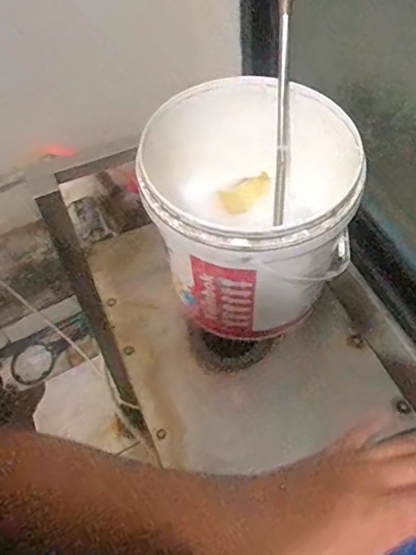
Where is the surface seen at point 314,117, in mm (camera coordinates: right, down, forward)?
(159, -240, 781)

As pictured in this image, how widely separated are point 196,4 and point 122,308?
61.7 centimetres

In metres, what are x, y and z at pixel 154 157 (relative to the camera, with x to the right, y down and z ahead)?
(-0.083, -0.185, 0.827)

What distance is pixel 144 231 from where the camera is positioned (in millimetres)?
1023

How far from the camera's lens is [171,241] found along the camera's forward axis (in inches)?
28.80

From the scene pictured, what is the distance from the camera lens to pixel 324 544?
33.0 cm

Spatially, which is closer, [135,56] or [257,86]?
[257,86]

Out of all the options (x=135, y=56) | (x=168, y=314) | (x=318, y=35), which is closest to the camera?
(x=318, y=35)

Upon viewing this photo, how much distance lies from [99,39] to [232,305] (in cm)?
68.7

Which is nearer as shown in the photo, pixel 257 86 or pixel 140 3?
pixel 257 86

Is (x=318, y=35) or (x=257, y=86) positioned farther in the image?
(x=257, y=86)

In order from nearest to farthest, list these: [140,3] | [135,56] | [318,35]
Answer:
[318,35], [140,3], [135,56]

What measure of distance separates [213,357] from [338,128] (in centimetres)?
40.2

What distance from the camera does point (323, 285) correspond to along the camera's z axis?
88.6 centimetres

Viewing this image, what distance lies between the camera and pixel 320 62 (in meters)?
0.75

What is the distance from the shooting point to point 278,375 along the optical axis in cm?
88.8

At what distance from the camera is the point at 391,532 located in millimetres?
325

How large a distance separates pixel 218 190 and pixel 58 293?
79.9cm

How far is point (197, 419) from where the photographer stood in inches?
34.06

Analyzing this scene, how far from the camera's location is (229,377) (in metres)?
0.88

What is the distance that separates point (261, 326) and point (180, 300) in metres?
0.14

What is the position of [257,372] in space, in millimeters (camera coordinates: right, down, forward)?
(80, 149, 887)

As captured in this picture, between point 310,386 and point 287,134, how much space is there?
404 millimetres
